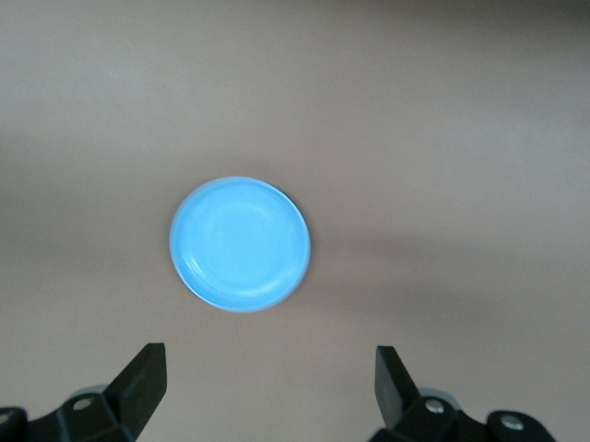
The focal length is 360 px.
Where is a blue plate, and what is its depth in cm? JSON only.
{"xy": [241, 248], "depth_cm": 52.8}
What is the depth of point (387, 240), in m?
0.537
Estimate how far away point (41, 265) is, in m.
0.536
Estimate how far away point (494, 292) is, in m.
0.551
